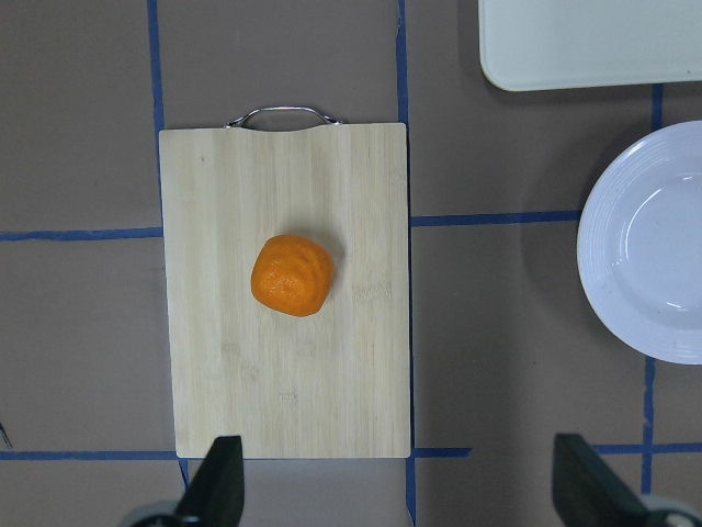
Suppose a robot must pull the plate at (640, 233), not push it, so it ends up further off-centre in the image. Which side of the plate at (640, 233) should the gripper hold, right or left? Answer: right
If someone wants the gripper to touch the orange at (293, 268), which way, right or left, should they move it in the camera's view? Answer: left
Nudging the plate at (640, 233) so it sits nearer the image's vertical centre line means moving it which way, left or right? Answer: left
